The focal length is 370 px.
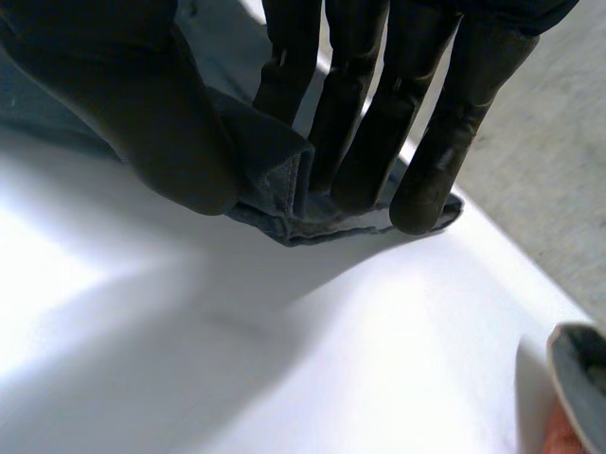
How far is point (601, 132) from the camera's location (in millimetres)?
486

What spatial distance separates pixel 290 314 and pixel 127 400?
10.2 centimetres

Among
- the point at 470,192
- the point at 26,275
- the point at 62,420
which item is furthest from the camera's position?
the point at 470,192

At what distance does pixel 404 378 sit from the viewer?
24.4cm

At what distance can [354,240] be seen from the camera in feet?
1.055

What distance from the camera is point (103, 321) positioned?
166 millimetres

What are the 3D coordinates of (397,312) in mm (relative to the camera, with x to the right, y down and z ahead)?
(75, 68, 287)

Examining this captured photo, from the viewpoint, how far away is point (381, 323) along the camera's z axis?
268mm

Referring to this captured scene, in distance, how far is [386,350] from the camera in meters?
0.253

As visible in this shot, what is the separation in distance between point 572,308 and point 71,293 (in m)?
0.622

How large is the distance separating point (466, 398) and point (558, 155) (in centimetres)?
41.6

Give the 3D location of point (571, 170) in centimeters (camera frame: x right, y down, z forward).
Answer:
(37.9, -7.4, 51.5)

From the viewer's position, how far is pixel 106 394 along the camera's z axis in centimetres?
14.8

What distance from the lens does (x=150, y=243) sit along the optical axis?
0.677ft

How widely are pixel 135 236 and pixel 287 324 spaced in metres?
0.100

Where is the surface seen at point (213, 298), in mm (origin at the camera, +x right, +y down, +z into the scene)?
(-47, 41, 206)

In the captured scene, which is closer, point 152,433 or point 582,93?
point 152,433

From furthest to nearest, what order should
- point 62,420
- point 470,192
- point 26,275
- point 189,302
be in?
point 470,192 > point 189,302 > point 26,275 > point 62,420

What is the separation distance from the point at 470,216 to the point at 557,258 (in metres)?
0.149

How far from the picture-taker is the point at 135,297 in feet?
0.594

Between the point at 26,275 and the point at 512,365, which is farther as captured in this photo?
the point at 512,365

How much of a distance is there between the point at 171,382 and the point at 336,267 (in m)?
0.150

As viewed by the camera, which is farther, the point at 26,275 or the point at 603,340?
the point at 603,340
